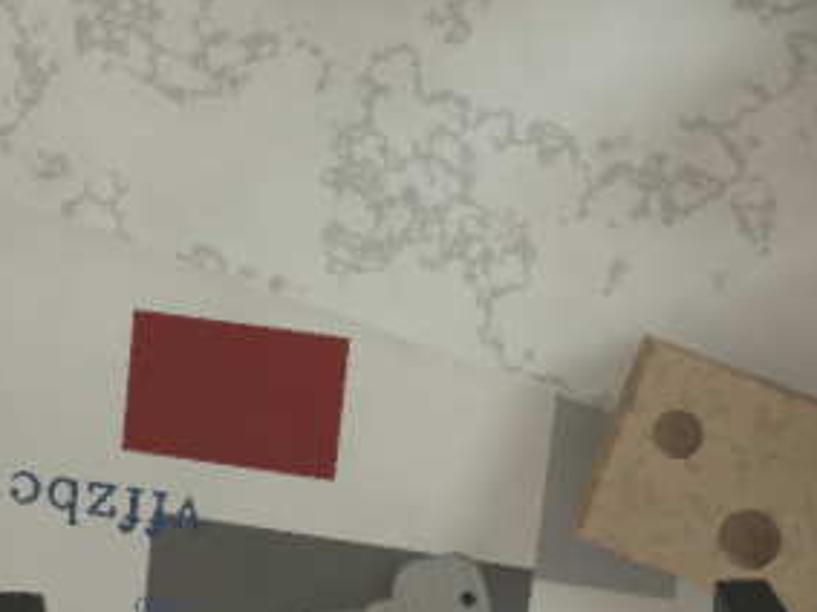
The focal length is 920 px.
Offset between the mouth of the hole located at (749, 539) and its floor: 0.7cm
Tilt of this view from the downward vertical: 11 deg
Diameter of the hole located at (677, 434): 1.1cm
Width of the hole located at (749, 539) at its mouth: 1.4cm
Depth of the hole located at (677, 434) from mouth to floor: 0.5cm
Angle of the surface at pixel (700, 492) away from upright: 90 deg
